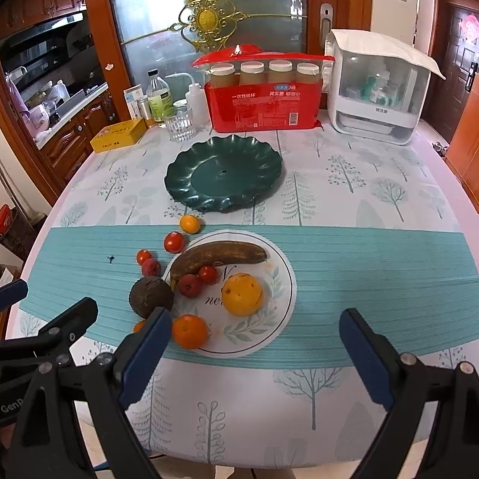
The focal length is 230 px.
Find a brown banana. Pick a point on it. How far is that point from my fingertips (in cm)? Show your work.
Where the fingertips would meet: pixel (257, 309), depth ≈ 12.9 cm
Brown banana: pixel (216, 256), depth ≈ 33.1 cm
Forward = object depth − fingertip depth = 33.1 − 12.9 = 20.2 cm
Right of the fingertips ≈ -5.7 cm
Down from the fingertips ≈ -2.1 cm
Distance = √(forward² + right² + down²) = √(20.2² + (-5.7)² + (-2.1)²) = 21.1 cm
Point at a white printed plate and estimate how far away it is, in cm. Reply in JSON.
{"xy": [281, 311], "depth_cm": 31.0}
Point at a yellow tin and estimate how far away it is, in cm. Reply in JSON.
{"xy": [118, 136], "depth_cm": 56.9}
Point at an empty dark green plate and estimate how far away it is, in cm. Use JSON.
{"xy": [222, 173], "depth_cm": 46.6}
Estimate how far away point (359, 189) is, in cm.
43.3
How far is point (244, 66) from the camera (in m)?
0.419
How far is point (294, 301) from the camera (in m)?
0.317
